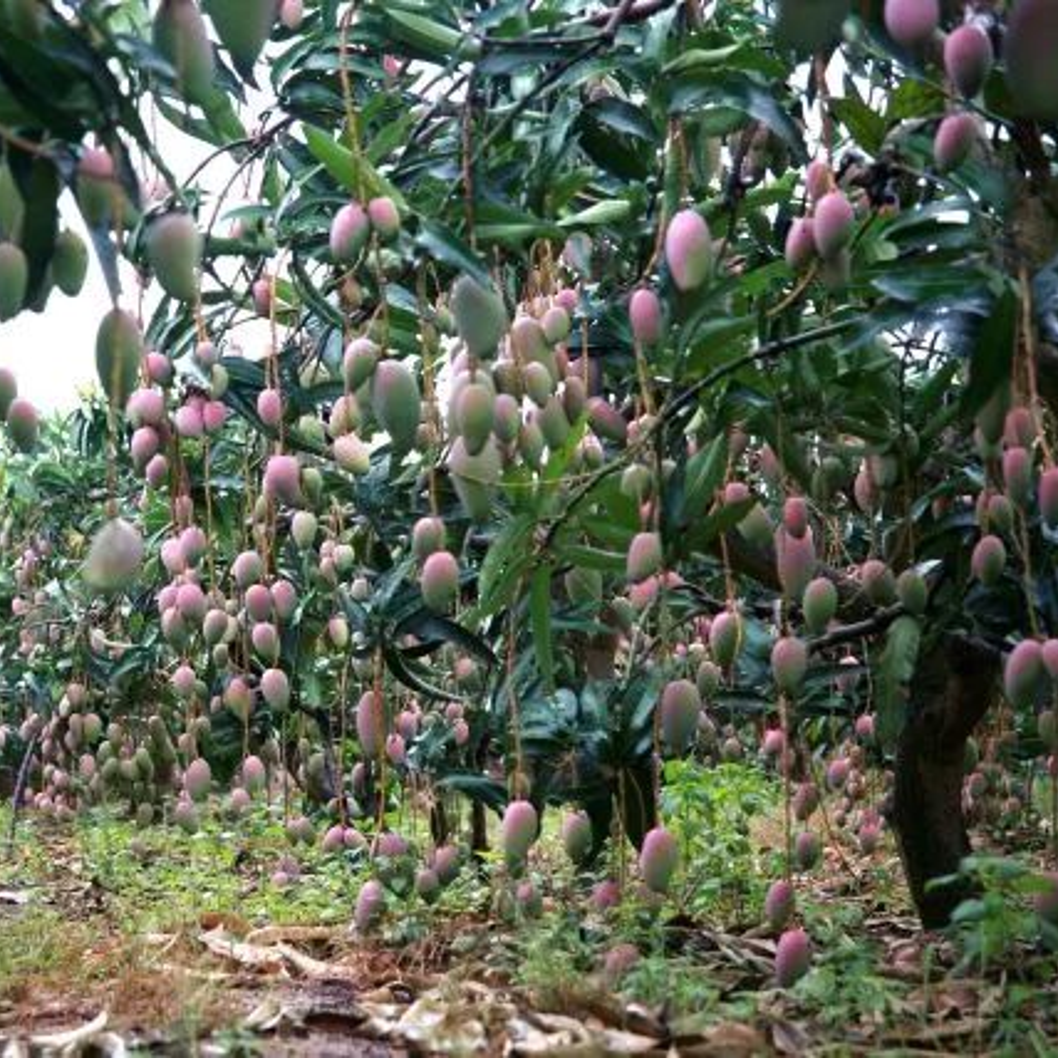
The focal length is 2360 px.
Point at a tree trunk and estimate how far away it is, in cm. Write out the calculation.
Pixel: (940, 771)
Opposite edges: (922, 922), (955, 638)
Size in the image = sqrt((955 - 922)**2 + (922 - 638)**2) = 286 px
Actual size ~ 53.5 cm
Depth = focal length * actual size / size in the image = 2360 * 53.5 / 286 = 441.5 cm
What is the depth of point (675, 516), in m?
3.510
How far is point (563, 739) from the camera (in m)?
4.448
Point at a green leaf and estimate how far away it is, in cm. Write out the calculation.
Pixel: (992, 353)
Opposite edges: (970, 415), (1012, 286)
Size in the image = sqrt((1012 - 970)**2 + (415 - 286)**2) = 136 px
Actual size ~ 17.5 cm
Depth = focal length * actual size / size in the image = 2360 * 17.5 / 136 = 303.7 cm
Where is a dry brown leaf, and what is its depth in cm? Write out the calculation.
Pixel: (293, 935)
Opposite edges: (246, 937), (343, 932)
Size in the image = sqrt((343 - 246)**2 + (937 - 932)**2) = 97 px
Actual size ~ 19.9 cm
Depth = focal length * actual size / size in the image = 2360 * 19.9 / 97 = 484.2 cm
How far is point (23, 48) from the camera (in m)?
2.510
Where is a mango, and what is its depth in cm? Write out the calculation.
Pixel: (117, 355)
Opposite edges: (117, 308), (117, 407)
Size in the image = 407 - 308 = 99 px
Actual size ~ 11.8 cm
Depth = focal length * actual size / size in the image = 2360 * 11.8 / 99 = 281.3 cm
